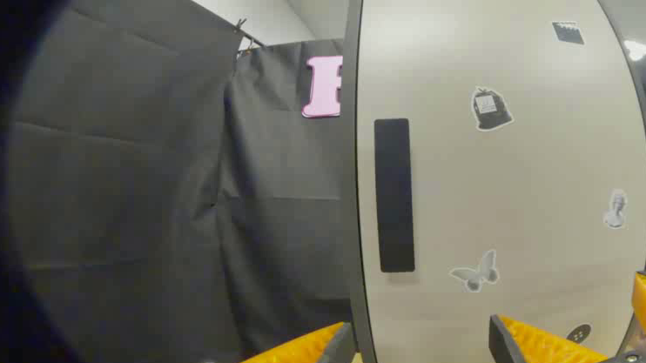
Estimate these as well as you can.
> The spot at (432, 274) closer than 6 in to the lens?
nope
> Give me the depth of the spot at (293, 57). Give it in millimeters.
roughly 1223 mm
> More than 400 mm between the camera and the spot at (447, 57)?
nope
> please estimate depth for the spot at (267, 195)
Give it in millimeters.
roughly 1041 mm
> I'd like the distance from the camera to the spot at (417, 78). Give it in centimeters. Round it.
roughly 25 cm
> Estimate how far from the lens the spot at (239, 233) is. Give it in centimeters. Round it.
roughly 102 cm
